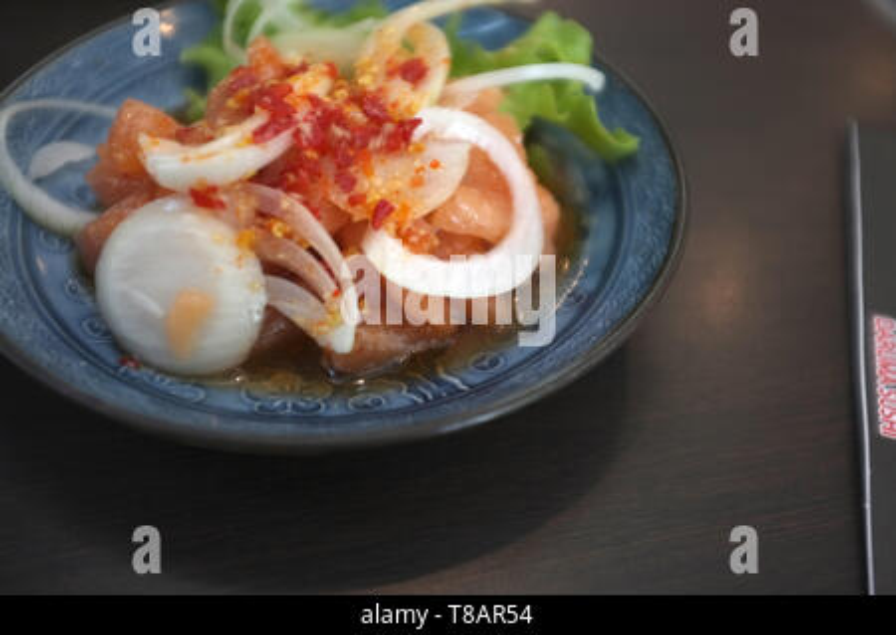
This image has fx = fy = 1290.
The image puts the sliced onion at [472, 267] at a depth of 0.339 meters.
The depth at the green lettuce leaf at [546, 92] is 0.390 meters.
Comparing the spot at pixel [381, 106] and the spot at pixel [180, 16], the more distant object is the spot at pixel [180, 16].
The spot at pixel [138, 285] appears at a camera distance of 0.326 meters.
